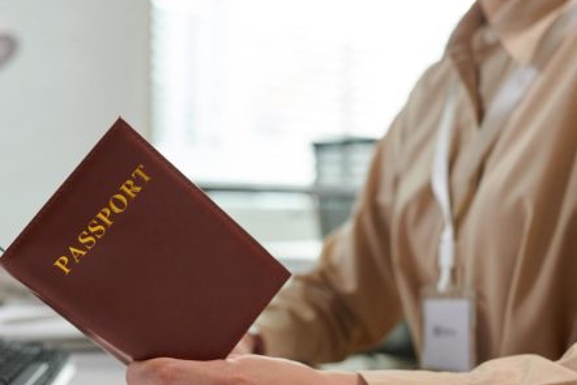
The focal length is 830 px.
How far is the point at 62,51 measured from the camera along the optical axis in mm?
3188

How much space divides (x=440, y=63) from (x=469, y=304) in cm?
41

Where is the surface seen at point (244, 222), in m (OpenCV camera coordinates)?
(-0.21, 0.15, 4.03)

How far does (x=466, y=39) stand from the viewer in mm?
1202

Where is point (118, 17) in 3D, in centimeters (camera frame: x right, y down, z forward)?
(-70, -72, 336)

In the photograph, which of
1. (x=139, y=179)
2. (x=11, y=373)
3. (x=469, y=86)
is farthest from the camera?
(x=469, y=86)

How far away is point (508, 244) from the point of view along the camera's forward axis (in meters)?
0.97

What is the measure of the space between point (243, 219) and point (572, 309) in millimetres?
3070

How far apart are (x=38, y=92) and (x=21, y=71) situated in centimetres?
10

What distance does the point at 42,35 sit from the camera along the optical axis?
312 centimetres

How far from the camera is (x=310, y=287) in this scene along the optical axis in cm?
129

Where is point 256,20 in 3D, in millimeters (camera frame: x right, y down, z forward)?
(-155, -827, 3987)

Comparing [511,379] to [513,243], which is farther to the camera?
[513,243]

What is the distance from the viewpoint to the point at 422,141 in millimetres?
1252

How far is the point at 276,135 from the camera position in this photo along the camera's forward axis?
161 inches

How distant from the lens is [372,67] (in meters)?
4.60

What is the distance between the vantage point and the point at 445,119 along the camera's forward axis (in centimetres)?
116

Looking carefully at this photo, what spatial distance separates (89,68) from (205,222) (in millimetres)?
2901

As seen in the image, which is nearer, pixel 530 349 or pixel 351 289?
pixel 530 349

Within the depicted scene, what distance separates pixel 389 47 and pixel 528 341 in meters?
3.84

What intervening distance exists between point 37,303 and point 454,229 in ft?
2.80

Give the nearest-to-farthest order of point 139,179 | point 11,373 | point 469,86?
1. point 139,179
2. point 11,373
3. point 469,86

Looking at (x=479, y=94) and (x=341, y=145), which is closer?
(x=479, y=94)
